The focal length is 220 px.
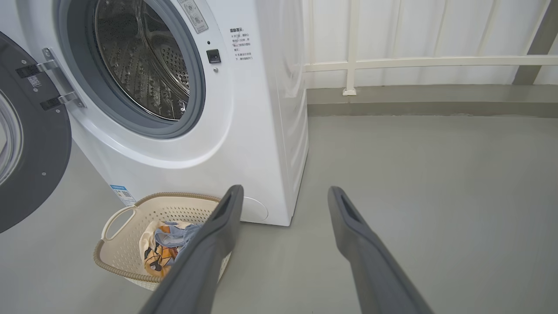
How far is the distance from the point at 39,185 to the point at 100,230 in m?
0.283

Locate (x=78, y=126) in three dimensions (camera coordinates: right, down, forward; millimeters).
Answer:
(-502, -78, 525)

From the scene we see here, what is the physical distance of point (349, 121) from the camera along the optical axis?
1037 mm

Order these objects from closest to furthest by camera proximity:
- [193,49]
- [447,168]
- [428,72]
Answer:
[193,49], [447,168], [428,72]

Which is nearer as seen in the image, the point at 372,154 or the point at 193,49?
the point at 193,49

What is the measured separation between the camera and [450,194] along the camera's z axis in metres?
0.607

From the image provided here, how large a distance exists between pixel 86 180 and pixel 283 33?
1045 mm

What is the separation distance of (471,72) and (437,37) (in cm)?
28.2

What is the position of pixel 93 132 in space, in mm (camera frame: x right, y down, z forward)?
(-462, -61, 526)

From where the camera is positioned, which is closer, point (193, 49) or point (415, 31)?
point (193, 49)

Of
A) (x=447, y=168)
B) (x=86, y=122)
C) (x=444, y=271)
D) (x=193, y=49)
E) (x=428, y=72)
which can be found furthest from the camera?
(x=428, y=72)

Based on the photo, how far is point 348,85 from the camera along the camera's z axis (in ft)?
3.641

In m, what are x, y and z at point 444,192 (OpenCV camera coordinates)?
(0.478, 0.102, 0.615)

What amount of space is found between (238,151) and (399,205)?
470mm

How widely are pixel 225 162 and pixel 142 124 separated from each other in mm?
222

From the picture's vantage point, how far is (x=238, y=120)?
40.3cm

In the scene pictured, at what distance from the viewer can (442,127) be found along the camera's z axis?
891 mm

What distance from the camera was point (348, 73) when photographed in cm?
108.2

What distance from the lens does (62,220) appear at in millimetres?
728

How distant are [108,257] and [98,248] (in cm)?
3.0

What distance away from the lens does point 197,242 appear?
6.8 centimetres

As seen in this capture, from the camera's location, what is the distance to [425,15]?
91.1cm

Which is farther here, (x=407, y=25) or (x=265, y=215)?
(x=407, y=25)
